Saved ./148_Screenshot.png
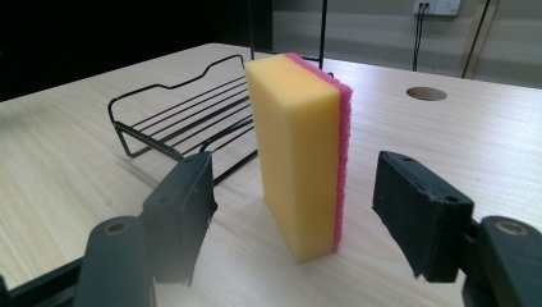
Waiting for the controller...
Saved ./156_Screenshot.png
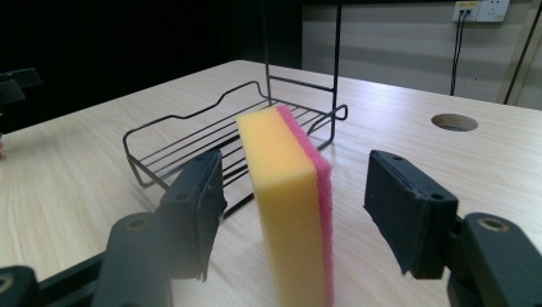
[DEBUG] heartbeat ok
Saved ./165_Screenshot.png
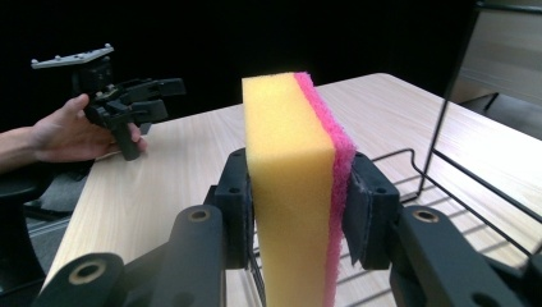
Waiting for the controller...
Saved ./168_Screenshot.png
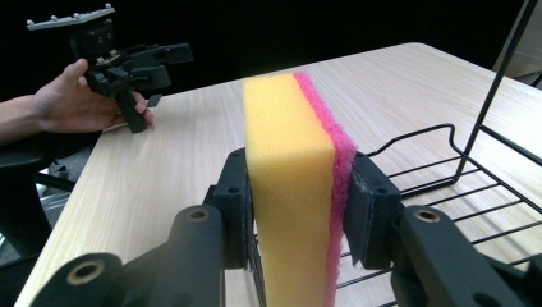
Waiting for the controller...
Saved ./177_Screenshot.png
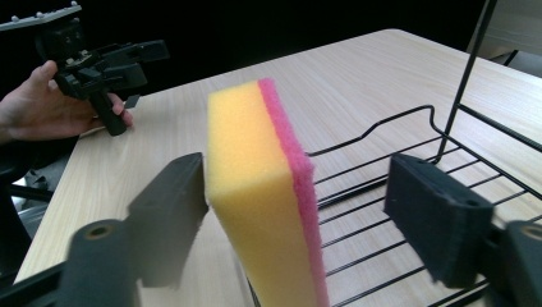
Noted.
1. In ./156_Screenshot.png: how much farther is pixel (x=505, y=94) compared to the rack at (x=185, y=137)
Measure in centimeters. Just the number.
73.7
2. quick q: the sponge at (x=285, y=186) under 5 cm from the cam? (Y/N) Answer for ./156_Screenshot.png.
N
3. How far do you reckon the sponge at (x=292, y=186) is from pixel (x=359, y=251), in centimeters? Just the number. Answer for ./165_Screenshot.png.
2.6
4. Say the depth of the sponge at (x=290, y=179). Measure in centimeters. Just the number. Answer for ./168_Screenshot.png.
8.2
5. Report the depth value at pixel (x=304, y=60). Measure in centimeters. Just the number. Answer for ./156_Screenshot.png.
172.7
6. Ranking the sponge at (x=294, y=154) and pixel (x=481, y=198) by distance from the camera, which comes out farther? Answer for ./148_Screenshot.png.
pixel (x=481, y=198)
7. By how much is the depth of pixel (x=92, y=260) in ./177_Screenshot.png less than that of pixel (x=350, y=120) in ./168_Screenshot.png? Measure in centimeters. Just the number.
30.7
